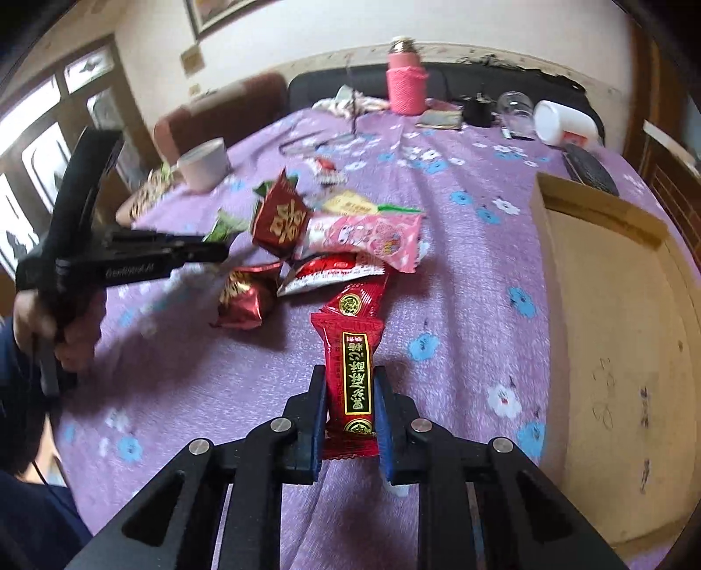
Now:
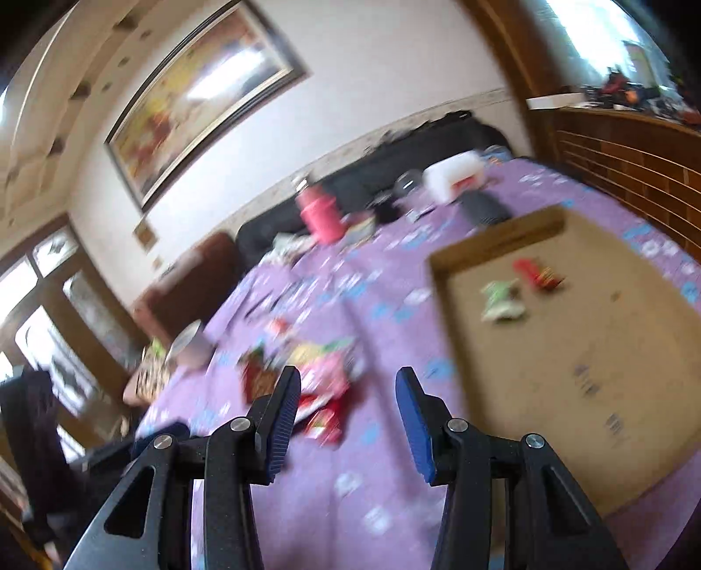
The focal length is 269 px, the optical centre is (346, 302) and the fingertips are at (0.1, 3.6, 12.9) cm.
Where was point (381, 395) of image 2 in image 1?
[447, 297]
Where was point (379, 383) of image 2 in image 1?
[447, 280]
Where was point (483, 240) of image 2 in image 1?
[598, 199]
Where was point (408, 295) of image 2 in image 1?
[496, 199]
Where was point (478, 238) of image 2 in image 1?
[594, 193]
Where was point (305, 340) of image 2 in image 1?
[353, 191]
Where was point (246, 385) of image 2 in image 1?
[262, 214]
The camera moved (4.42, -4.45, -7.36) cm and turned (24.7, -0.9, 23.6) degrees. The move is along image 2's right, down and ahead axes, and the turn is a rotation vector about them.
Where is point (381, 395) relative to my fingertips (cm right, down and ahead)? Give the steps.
In image 1: (447, 297)
Lens distortion: small
Without the rotation = (447, 297) rotated by (-24.7, 0.9, -23.6) degrees = (471, 371)
Parallax in x = 471 - 381 = 90 px
Pixels from centre = 471 - 346 = 125 px
Depth = (focal length * move right - pixels from centre * move ahead) / parallax = (269 * 4.42 - 125 * (-7.36)) / 90 = (1188.98 - (-920)) / 90 = 2108.98 / 90 = 23.4 cm
Right of the camera ≈ 3.2 cm
Down from the camera ≈ 8.5 cm
Offset = (right, down, depth) - fingertips = (3.2, 8.5, 23.4) - (0.1, 3.6, 12.9) = (3.1, 4.9, 10.5) cm
Would the fingertips close on that exact spot? no
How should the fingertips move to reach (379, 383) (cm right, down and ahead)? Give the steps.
In image 1: (447, 280)
Lens distortion: small
Without the rotation = (447, 280) rotated by (-24.7, 0.9, -23.6) degrees = (461, 354)
Parallax in x = 461 - 379 = 82 px
Pixels from centre = 461 - 346 = 115 px
Depth = (focal length * move right - pixels from centre * move ahead) / parallax = (269 * 4.42 - 115 * (-7.36)) / 82 = (1188.98 - (-846.4)) / 82 = 2035.38 / 82 = 24.8 cm
Right of the camera ≈ 3.2 cm
Down from the camera ≈ 7.7 cm
Offset = (right, down, depth) - fingertips = (3.2, 7.7, 24.8) - (0.1, 3.6, 12.9) = (3.1, 4.1, 11.9) cm
Would the fingertips close on that exact spot? no
